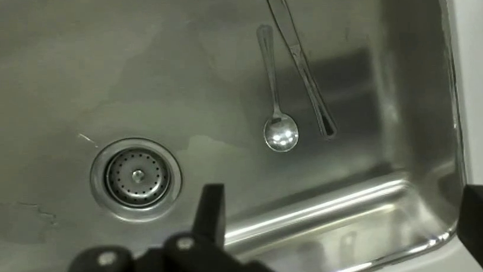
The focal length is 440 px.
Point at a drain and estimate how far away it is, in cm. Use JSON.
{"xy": [135, 177], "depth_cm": 55.3}
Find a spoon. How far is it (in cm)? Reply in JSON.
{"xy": [280, 128], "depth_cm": 55.3}
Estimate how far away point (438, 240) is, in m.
0.496
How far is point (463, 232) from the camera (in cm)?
15.7
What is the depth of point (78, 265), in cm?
10.5
